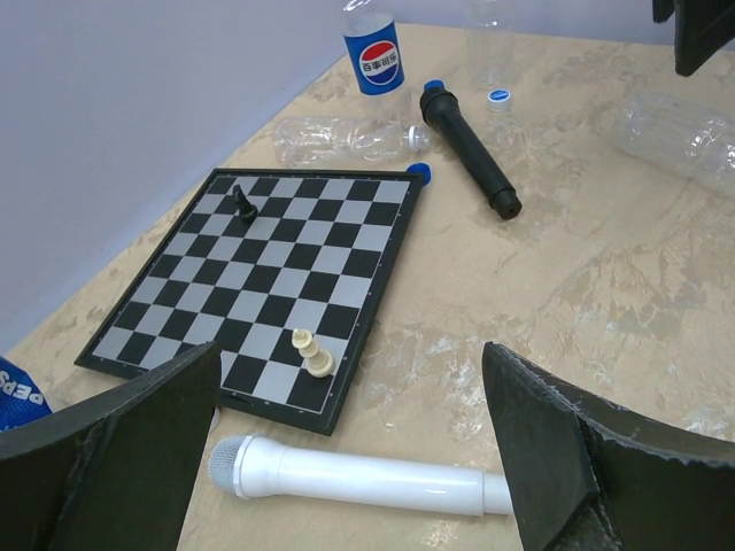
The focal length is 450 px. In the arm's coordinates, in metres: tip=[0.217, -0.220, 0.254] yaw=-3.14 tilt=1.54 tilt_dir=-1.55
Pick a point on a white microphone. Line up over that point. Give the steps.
White microphone: pixel (250, 465)
Where the gripper would land: (442, 505)
Offset right in the picture ≈ -0.140 m
Offset up in the picture ≈ 0.031 m
Picture right, in the arm's axes = (cos(yaw), sin(yaw)) = (cos(-3.14), sin(-3.14)) = (-1.000, -0.002)
Picture up, in the arm's axes = (-sin(yaw), cos(yaw)) = (0.002, -1.000)
Move = offset right * picture right + offset up * picture up = -0.140 * (-1.000, -0.002) + 0.031 * (0.002, -1.000) = (0.140, -0.031) m
Target = tip + move = (0.217, -0.220) + (0.140, -0.031) = (0.357, -0.251) m
Length of the move = sqrt(0.140^2 + (-0.031)^2) = 0.143 m
Lined up before the move (within 0.02 m)? 0.143 >= 0.02, so no
